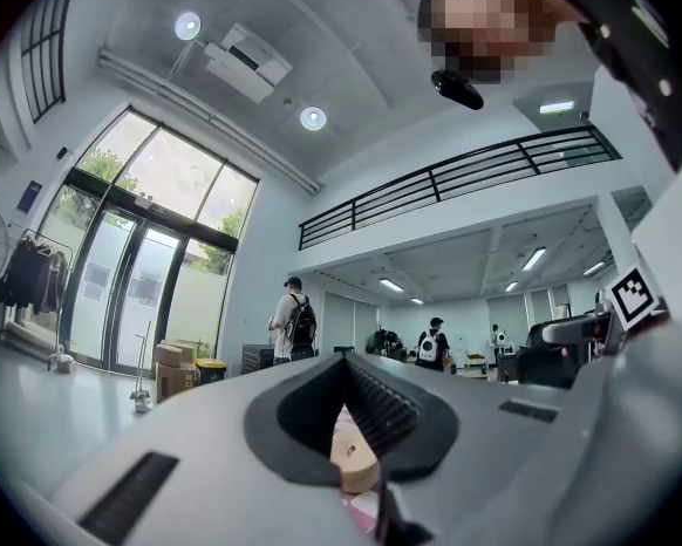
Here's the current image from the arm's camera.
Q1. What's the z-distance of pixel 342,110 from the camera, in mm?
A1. It's roughly 3221 millimeters from the lens.

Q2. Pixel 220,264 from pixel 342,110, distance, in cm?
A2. It comes to 431.4 centimeters.

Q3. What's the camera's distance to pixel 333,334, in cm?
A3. I'd estimate 478.9 centimeters.

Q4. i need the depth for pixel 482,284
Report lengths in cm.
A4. About 436.9 centimeters.

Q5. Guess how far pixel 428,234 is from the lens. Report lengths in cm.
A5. It's roughly 216.2 centimeters from the lens.

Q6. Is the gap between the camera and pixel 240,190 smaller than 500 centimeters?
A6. Yes.

